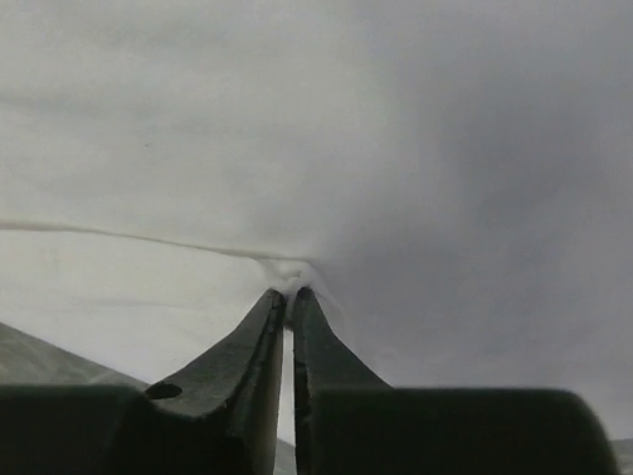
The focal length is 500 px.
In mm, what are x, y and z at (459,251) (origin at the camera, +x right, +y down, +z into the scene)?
(40, 4, 139)

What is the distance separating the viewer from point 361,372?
85mm

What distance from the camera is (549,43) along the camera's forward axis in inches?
3.92

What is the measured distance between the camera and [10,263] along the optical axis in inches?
6.51

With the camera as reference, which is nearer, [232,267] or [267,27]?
[267,27]

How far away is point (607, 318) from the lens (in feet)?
0.477

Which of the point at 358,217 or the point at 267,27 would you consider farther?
the point at 358,217

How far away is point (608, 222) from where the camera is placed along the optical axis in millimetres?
125

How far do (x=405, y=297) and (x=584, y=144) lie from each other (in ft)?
0.218

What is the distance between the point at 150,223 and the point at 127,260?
19 millimetres

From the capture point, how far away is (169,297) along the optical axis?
6.59 inches

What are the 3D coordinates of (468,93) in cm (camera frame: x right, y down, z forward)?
(3.3, -3.2, 10.9)

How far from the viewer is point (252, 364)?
0.290 feet

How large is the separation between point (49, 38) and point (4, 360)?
173mm

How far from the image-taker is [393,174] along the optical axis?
4.95 inches

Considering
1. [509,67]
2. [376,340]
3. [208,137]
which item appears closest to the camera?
[509,67]

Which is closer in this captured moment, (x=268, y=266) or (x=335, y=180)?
(x=335, y=180)

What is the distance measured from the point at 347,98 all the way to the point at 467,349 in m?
0.096

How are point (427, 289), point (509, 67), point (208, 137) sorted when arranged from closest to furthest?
1. point (509, 67)
2. point (208, 137)
3. point (427, 289)

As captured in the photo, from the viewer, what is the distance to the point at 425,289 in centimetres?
15.0

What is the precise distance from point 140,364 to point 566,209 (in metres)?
0.165

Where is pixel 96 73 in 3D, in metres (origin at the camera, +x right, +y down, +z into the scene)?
(-0.054, -0.040, 0.119)

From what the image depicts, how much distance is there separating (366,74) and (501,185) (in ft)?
0.144
